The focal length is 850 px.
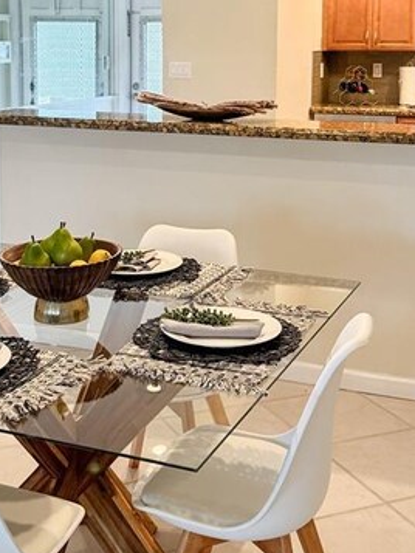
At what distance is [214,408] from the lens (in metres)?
1.93

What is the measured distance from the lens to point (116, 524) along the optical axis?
224 centimetres

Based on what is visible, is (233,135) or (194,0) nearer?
(233,135)

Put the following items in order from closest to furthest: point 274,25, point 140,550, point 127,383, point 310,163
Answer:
point 127,383, point 140,550, point 310,163, point 274,25

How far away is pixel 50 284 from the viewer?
215 centimetres

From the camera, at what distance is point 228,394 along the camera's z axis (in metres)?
1.85

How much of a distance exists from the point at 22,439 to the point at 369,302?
82.3 inches

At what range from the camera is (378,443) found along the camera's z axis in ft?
10.7

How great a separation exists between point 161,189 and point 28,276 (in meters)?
1.77

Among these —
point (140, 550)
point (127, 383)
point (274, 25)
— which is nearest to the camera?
point (127, 383)

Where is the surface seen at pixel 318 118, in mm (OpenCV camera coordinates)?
(784, -1117, 5928)

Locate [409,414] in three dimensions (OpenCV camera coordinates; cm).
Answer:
(79, 52, 350)

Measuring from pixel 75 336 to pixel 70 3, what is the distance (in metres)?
5.56

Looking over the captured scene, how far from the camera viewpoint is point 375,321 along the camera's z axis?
3602mm

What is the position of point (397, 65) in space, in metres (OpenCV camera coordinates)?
(1.42, -1.57, 6.22)

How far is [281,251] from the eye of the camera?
371 cm

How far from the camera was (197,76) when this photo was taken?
539 cm

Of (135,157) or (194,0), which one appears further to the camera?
(194,0)

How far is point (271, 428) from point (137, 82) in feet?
15.2

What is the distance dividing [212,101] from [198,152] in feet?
5.90

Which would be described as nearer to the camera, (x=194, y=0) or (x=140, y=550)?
(x=140, y=550)

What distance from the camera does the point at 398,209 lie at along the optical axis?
11.4ft

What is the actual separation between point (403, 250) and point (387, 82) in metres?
3.11
